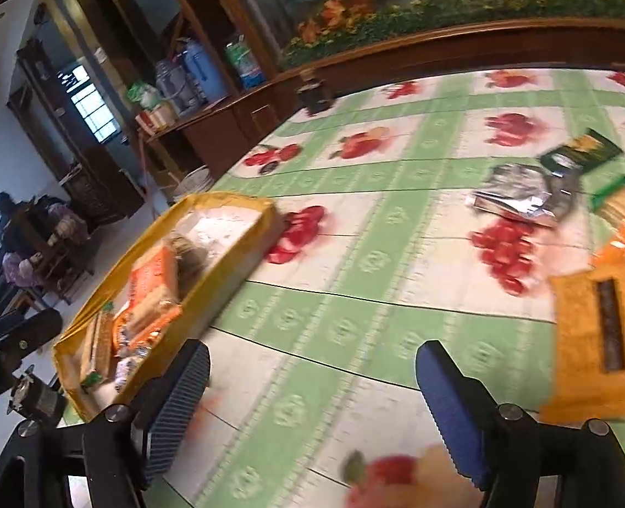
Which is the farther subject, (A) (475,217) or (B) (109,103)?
(B) (109,103)

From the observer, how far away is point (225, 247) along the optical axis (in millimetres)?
386

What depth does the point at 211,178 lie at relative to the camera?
195.8cm

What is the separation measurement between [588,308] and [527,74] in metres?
0.47

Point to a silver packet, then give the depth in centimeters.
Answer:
(522, 195), 21.7 centimeters

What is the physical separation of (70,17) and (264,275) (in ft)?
8.26

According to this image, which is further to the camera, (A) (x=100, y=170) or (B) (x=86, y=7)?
(A) (x=100, y=170)

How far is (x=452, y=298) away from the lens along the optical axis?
21.5 cm

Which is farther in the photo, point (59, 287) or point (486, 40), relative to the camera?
point (59, 287)

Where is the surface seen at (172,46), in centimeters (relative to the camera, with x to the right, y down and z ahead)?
(-88.0, -131.1, 171.3)

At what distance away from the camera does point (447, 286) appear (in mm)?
224

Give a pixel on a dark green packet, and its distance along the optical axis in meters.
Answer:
(582, 151), 0.239 meters

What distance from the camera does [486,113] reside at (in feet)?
1.24

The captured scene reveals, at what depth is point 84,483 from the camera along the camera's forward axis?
8.08 inches

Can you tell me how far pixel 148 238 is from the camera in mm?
419

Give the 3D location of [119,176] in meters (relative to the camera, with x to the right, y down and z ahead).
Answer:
(-2.237, -0.904, 3.401)

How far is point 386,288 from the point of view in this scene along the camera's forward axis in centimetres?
24.8

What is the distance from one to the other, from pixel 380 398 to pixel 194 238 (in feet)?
1.10

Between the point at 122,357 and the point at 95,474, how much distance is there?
0.934 feet
